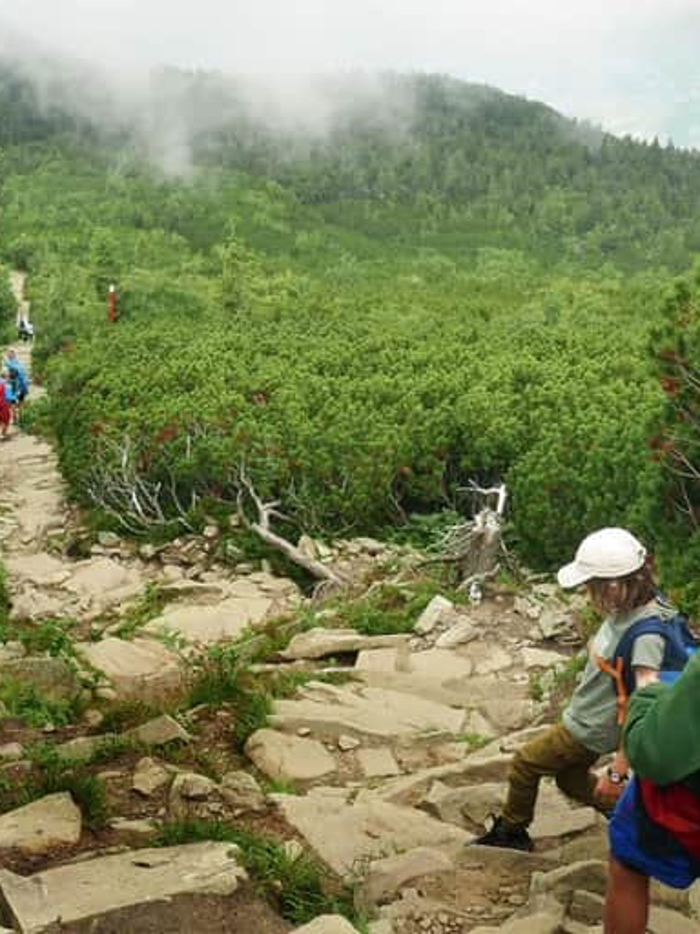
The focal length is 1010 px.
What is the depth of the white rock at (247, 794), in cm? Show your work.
Edge pixels: (220, 793), (265, 793)
Actual size ≈ 22.6 cm
Size in the image = 265 - 220 = 45 px
Distance from the camera = focal length * actual size / size in the image = 1010 * 22.6 / 45 = 507.2 cm
